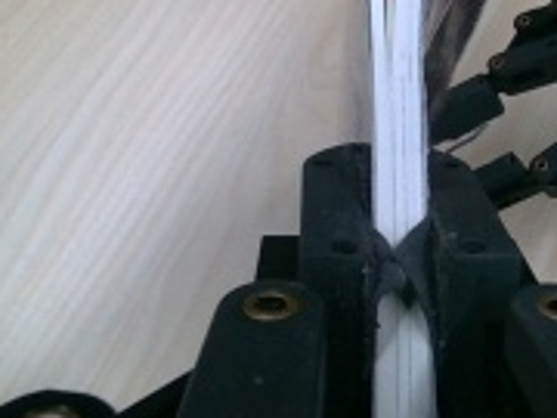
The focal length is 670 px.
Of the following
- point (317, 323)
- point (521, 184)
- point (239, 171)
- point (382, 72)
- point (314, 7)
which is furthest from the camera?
point (314, 7)

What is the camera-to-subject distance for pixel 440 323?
0.081 meters

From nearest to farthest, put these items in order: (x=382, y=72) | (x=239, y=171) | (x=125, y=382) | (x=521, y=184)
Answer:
(x=382, y=72) → (x=521, y=184) → (x=125, y=382) → (x=239, y=171)

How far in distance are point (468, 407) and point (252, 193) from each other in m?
0.283

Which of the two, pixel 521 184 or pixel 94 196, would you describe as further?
pixel 94 196

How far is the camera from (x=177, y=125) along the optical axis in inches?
14.84

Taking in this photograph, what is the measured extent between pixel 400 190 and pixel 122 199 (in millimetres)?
289

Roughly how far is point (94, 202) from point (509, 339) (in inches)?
12.47

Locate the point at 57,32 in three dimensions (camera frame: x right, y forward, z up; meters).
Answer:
(-0.130, 0.401, 0.105)

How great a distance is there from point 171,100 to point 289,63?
0.231 feet

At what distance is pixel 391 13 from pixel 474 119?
0.721ft

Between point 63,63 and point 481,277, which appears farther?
point 63,63

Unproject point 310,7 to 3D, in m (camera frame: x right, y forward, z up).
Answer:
(0.020, 0.397, 0.121)

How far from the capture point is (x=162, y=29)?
0.398 meters

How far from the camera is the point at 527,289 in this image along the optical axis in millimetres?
76

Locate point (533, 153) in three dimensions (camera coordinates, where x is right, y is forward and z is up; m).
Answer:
(0.140, 0.359, 0.031)

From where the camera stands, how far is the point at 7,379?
337 millimetres

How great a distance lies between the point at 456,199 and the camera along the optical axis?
0.093m

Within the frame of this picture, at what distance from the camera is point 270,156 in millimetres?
368

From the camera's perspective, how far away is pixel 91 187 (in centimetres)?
36.8

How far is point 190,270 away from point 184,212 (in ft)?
0.105

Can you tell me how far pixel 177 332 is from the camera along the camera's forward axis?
0.339 m

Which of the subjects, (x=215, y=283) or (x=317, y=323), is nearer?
(x=317, y=323)
